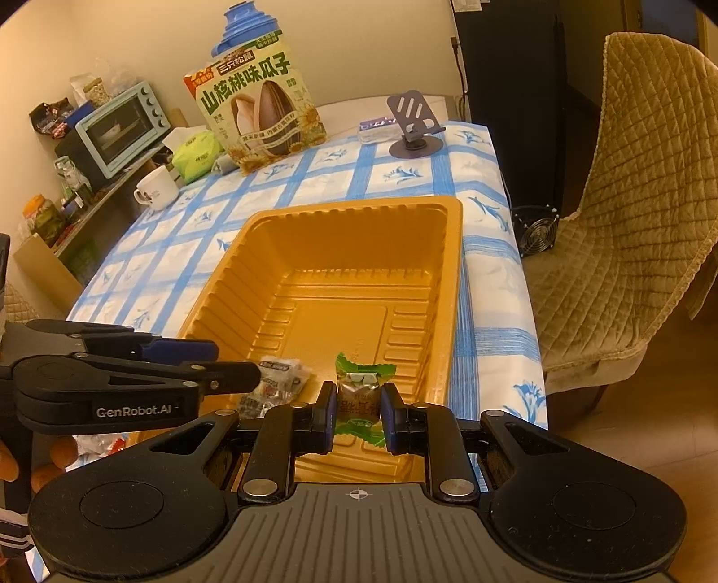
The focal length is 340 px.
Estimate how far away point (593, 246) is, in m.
0.662
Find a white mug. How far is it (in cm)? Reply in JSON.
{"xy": [155, 191], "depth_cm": 62.7}
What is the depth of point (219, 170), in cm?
70.0
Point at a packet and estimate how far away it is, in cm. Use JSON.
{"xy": [357, 381], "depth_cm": 13.4}
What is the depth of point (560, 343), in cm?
55.8
